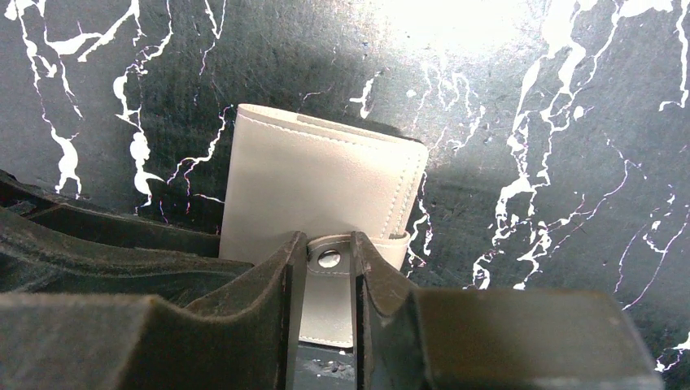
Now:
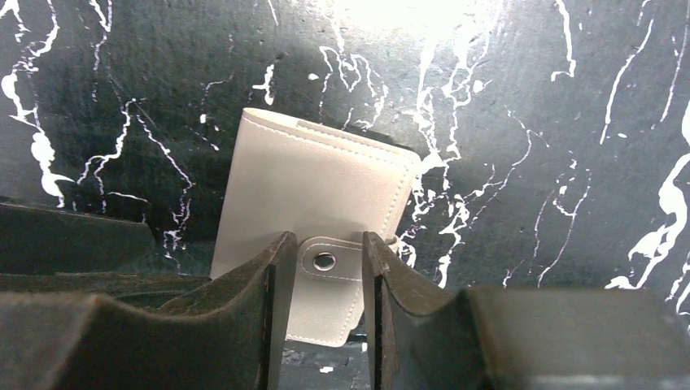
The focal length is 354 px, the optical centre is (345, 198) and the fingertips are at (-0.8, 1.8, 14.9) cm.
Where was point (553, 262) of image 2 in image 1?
[635, 300]
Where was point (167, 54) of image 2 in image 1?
[270, 62]
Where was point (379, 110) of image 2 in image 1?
[473, 131]
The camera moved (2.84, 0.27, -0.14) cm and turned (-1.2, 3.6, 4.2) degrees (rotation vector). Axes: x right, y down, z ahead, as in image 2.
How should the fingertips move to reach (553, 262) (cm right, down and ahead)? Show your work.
Same point in image 1: (635, 300)
Lens distortion: small
Corrected for the turn = (635, 300) rotated by (1.2, -3.6, -4.2) degrees = (604, 268)
Shift in x = 604 - 553 = 51 px
Pixels from centre = 604 - 345 = 259 px
Depth = (focal length · move right - pixels from centre · move ahead) / shift = (354 · 2.84 - 259 · (-0.14)) / 51 = (1005.36 - (-36.26)) / 51 = 1041.62 / 51 = 20.4 cm
Right of the camera = (x - centre x) · depth / focal length = (553 - 345) · 20.4 / 354 = 12.0 cm
Down from the camera = (y - centre y) · depth / focal length = (262 - 198) · 20.4 / 354 = 3.7 cm
Offset = (right, down, depth) - fingertips = (12.0, 3.7, 20.4) - (-0.8, 1.8, 14.9) = (12.8, 1.9, 5.5) cm
Between the fingers? no
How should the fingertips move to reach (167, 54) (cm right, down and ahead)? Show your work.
Same point in image 1: (270, 62)
Lens distortion: small
Corrected for the turn = (270, 62) rotated by (1.2, -3.6, -4.2) degrees = (235, 58)
Shift in x = 235 - 167 = 68 px
Pixels from centre = 235 - 345 = -110 px
Depth = (focal length · move right - pixels from centre · move ahead) / shift = (354 · 2.84 - (-110) · (-0.14)) / 68 = (1005.36 - 15.4) / 68 = 989.96 / 68 = 14.6 cm
Right of the camera ≈ -7.5 cm
Down from the camera ≈ -6.0 cm
Offset = (right, down, depth) - fingertips = (-7.5, -6.0, 14.6) - (-0.8, 1.8, 14.9) = (-6.7, -7.8, -0.3) cm
Between the fingers? no
